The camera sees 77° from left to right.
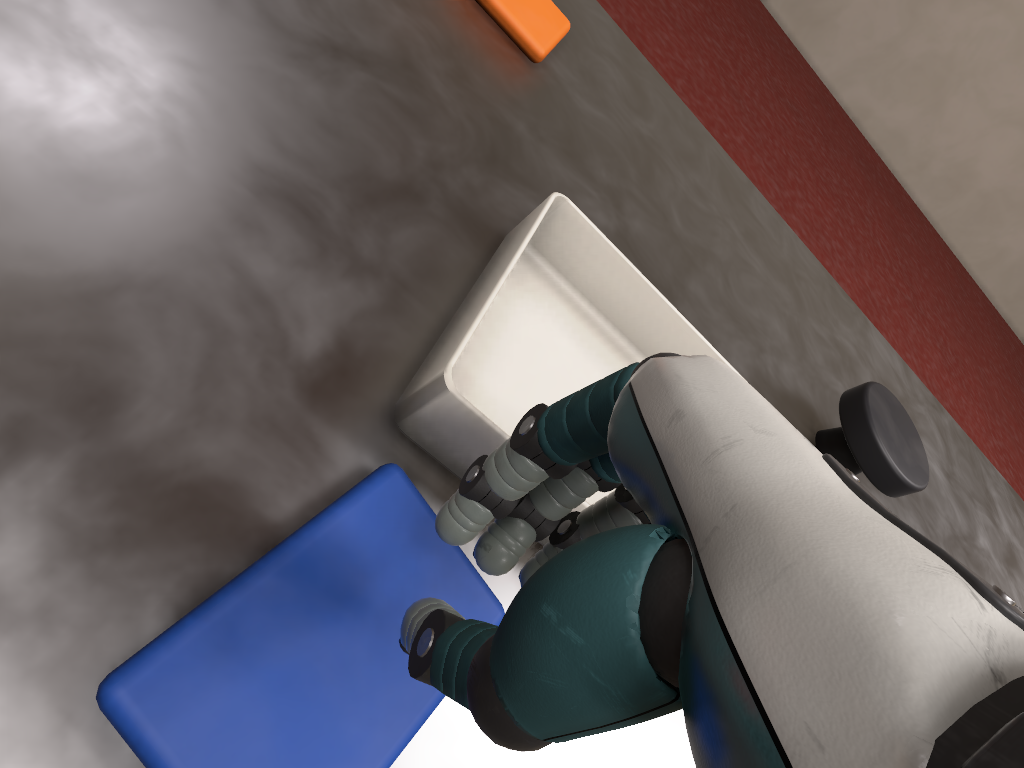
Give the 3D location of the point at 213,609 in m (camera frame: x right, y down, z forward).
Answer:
(-0.089, 0.068, 0.191)

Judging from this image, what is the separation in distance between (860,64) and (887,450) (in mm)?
5535

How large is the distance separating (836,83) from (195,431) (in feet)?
19.37

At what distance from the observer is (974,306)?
203.40 inches

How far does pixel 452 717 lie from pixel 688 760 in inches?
5.27

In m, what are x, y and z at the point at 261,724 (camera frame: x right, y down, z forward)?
(-0.073, 0.099, 0.187)

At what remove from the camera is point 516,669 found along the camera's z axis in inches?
4.31

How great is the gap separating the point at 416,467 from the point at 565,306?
0.499 ft

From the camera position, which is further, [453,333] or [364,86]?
[364,86]

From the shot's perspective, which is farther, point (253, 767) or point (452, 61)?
point (452, 61)

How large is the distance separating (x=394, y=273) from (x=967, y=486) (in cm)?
71.8

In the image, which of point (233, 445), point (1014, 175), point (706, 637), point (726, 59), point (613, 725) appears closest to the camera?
point (706, 637)

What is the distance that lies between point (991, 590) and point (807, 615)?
22mm

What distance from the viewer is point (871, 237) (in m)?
4.03

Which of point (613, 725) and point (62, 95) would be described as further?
point (62, 95)

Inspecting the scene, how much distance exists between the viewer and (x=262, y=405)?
0.24 m

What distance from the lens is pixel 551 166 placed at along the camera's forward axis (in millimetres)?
437

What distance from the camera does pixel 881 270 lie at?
3.87m

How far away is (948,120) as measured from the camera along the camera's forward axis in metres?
4.88

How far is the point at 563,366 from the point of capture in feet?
1.17

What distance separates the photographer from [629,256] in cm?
45.4

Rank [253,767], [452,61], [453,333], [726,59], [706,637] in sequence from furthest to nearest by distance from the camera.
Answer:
[726,59] > [452,61] > [453,333] > [253,767] > [706,637]

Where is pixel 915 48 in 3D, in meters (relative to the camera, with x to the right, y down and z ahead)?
(2.935, -2.440, 4.646)
